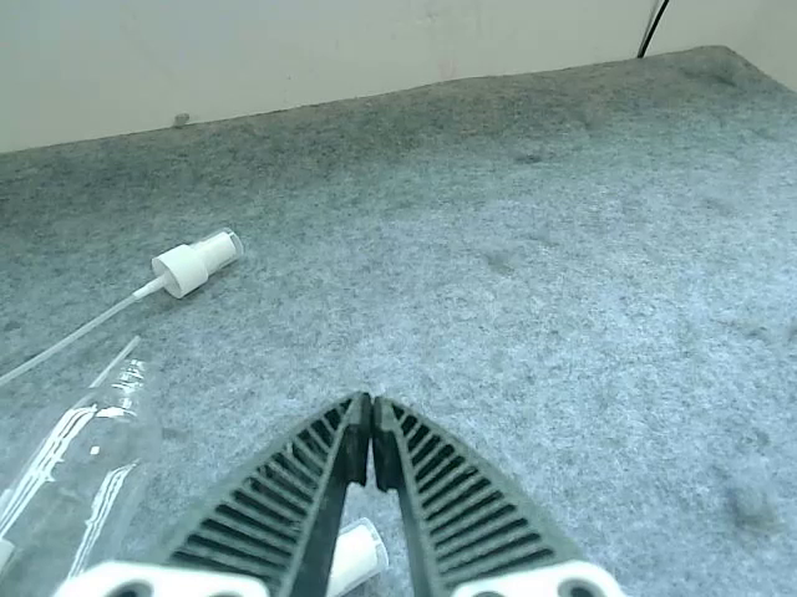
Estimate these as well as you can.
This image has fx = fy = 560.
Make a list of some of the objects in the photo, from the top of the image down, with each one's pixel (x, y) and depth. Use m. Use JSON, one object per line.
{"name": "white plastic cap", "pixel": [184, 269], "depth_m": 0.273}
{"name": "white spray pump", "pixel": [179, 270], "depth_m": 0.271}
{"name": "clear plastic bottle", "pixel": [70, 509], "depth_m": 0.204}

